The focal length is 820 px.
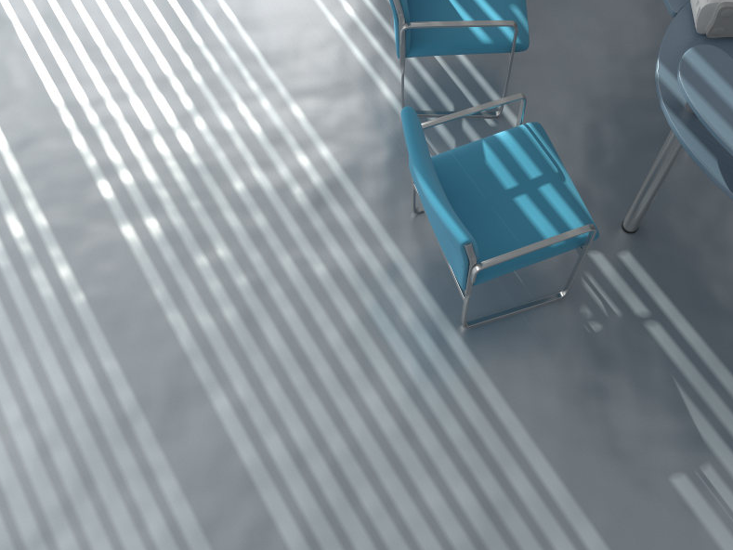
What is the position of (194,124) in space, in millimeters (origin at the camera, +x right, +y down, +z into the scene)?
(-690, -607, 3316)

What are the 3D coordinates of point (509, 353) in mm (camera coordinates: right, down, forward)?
(500, 274, 2874)

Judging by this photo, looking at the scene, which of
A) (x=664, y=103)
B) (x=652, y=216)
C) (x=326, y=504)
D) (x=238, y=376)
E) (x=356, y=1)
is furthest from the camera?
(x=356, y=1)

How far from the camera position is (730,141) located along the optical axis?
214 cm

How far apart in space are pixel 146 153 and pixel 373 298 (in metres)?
1.10

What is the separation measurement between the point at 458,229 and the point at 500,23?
2.95ft

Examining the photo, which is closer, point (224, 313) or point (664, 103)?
point (664, 103)

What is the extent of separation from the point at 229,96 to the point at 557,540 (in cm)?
209

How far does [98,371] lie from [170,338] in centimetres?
27

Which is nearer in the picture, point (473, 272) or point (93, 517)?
point (473, 272)

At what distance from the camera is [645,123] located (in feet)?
10.6

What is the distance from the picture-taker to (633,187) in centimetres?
312

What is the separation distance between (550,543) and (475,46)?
171cm

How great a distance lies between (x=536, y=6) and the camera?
3496 mm

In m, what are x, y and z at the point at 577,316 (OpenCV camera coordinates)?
(0.75, 0.15, 2.92)

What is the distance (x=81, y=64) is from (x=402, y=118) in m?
1.69

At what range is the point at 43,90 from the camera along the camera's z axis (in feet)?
11.2

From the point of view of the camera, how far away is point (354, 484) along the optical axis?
272 cm

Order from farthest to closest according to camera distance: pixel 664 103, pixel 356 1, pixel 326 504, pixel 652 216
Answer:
pixel 356 1
pixel 652 216
pixel 326 504
pixel 664 103

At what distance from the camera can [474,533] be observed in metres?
2.64

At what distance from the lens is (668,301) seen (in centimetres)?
293

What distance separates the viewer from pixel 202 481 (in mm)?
2739
